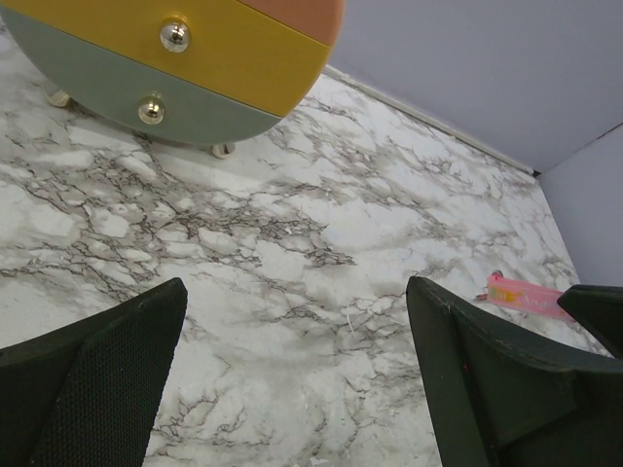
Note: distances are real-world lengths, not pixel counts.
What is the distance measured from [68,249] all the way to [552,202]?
3.094ft

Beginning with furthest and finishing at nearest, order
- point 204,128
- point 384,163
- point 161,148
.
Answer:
point 384,163 → point 161,148 → point 204,128

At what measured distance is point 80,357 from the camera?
8.0 cm

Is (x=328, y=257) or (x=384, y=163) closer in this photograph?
(x=328, y=257)

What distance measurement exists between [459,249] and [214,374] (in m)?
0.412

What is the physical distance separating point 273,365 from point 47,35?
1.017 ft

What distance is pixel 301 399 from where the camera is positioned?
341 mm

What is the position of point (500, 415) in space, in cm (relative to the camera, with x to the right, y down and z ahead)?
(3.8, 3.7, 7.8)

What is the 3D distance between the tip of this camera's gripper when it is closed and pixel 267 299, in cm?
22.7

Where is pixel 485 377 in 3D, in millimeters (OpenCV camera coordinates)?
(38, 31, 85)

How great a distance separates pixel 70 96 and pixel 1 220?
115mm

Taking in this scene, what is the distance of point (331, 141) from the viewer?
1.750 ft

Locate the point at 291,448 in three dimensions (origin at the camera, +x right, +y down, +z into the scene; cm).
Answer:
(-2.0, 17.6, 31.8)

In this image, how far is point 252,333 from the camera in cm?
34.6

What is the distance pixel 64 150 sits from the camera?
331mm

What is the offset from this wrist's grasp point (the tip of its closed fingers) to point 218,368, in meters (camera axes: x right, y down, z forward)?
(-0.073, 0.089, 0.167)

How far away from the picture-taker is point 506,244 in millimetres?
658

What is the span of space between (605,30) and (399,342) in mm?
608

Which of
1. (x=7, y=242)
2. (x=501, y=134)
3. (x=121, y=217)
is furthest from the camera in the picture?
(x=501, y=134)

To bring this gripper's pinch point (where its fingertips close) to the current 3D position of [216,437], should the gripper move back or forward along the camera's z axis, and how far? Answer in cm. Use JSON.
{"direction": "forward", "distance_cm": 14.3}

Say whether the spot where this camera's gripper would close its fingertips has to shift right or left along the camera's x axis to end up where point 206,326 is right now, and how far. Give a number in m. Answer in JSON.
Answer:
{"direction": "left", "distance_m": 0.086}

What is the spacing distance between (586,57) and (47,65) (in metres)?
0.780

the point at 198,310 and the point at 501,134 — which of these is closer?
the point at 198,310

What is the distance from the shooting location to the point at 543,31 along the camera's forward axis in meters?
0.601

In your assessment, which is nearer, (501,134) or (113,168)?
(113,168)

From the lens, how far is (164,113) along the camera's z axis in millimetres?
338

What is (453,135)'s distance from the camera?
0.742 m
